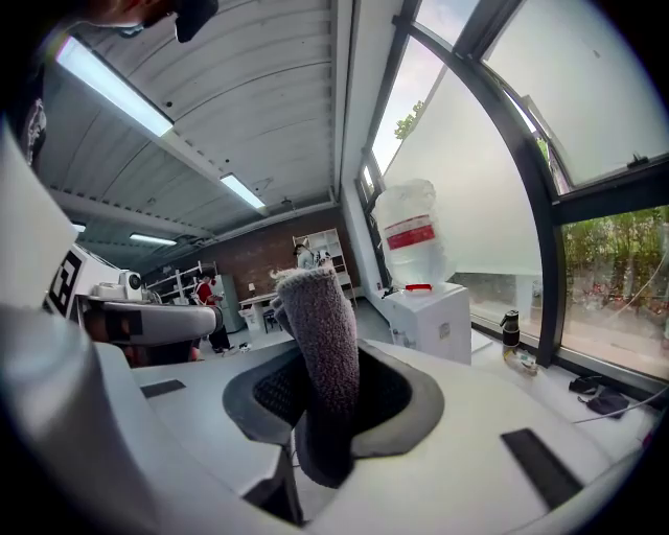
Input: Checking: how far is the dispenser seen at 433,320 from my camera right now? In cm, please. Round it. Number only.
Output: 54
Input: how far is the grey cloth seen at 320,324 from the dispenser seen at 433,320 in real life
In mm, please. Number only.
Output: 627
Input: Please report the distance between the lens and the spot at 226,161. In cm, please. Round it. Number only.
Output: 176
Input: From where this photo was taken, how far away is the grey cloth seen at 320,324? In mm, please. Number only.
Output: 71
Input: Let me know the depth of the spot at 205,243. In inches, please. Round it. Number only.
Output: 148
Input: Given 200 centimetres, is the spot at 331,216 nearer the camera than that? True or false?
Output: False.
